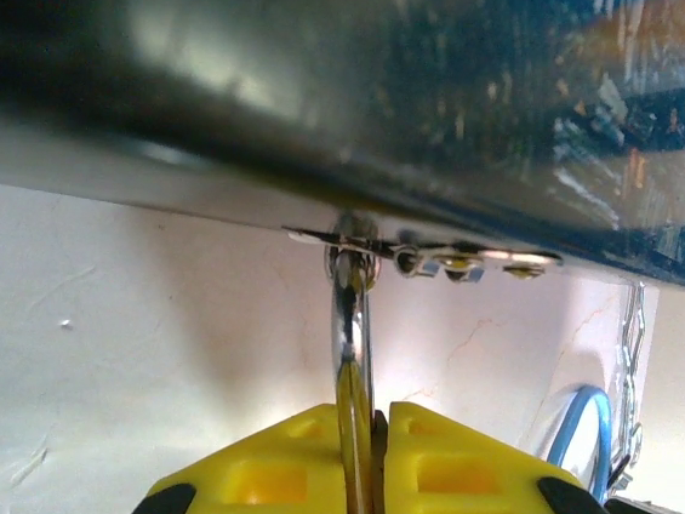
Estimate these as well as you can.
**Question:** How far away does the thin silver shackle at (352, 312) sit from the point where this was shot? Round it.
**Answer:** about 0.08 metres

**Question:** How far away does point (41, 255) sit from the point where this was shot? Round it.
**Answer:** about 0.09 metres

**Question:** How far away does point (664, 329) sit from the point where this was shot? Round it.
**Answer:** about 0.57 metres

**Question:** How far away does point (325, 324) sit from the point where this was shot? Round it.
**Answer:** about 0.15 metres

**Question:** How far away does point (319, 377) sit from the point where this was shot? Round it.
**Answer:** about 0.15 metres

**Question:** How far away does point (511, 412) sit from the point where this was shot? Round it.
**Answer:** about 0.25 metres

**Question:** I'd like to know how much farther point (456, 309) is than point (445, 182) from where the camera is. Round it.
**Answer:** about 0.14 metres

**Question:** What's the as-the-crow-flies distance from point (511, 412) to the thin silver shackle at (352, 312)? Round it.
**Answer:** about 0.21 metres

